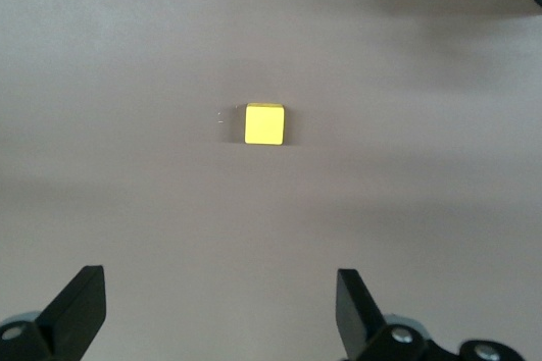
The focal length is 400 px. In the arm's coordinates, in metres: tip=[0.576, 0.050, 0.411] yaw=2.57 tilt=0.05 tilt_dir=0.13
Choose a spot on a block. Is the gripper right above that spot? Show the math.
Block: pixel (265, 124)
Going straight down, the gripper lands at: (249, 141)
Error right in the image ~ 0.021 m
Error up in the image ~ 0.021 m
Image right, in the arm's axes = (cos(yaw), sin(yaw)) = (cos(2.57), sin(2.57)) = (-0.841, 0.541)
Image up, in the arm's axes = (-sin(yaw), cos(yaw)) = (-0.541, -0.841)
Move = error right * image right + error up * image up = 0.021 * (-0.841, 0.541) + 0.021 * (-0.541, -0.841) = (-0.029, -0.006) m
Goal = tip + move = (0.576, 0.050) + (-0.029, -0.006) = (0.547, 0.044) m
Distance to move = sqrt((-0.029)**2 + (-0.006)**2) = 0.030 m
Lined up (within 0.02 m)? 0.030 >= 0.02, so no
